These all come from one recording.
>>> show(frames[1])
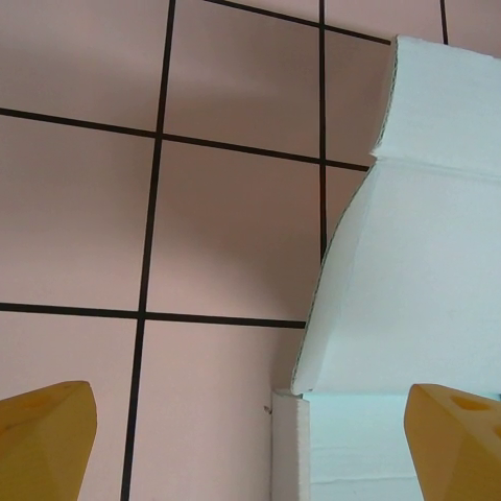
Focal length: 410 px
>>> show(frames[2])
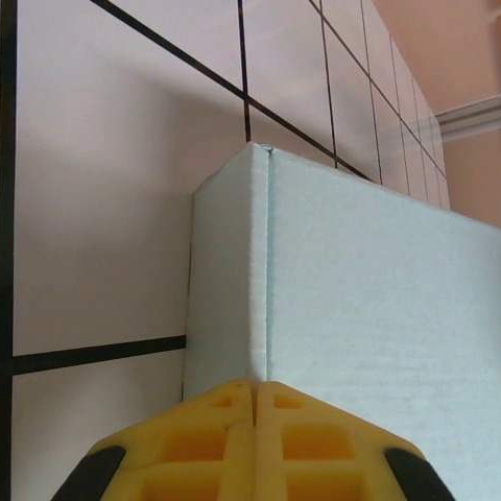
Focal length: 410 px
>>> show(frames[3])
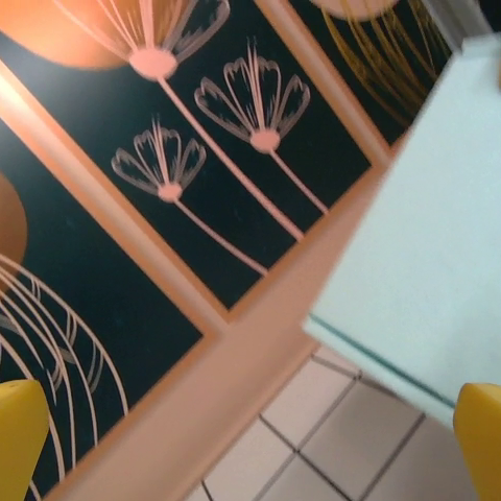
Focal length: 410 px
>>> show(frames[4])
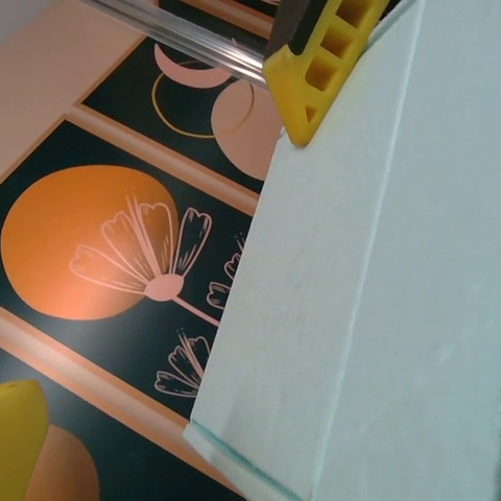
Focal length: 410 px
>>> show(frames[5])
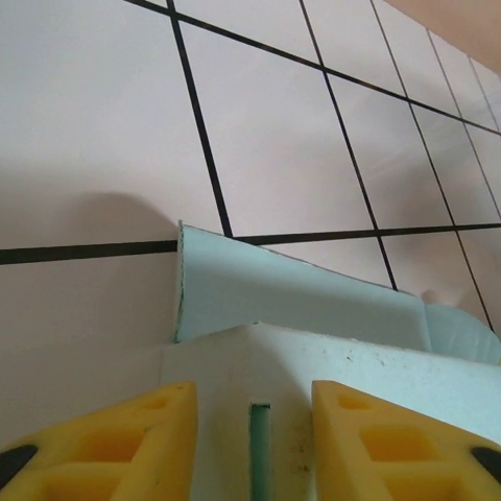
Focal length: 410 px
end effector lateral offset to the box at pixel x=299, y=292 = right by 2.0cm
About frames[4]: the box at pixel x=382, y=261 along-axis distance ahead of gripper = 0.9cm
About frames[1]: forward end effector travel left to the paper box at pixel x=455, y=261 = 7.9cm
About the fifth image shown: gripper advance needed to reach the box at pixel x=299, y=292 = 7.3cm
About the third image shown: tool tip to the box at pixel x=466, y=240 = 10.5cm
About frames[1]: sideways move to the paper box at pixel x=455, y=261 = right by 8.4cm
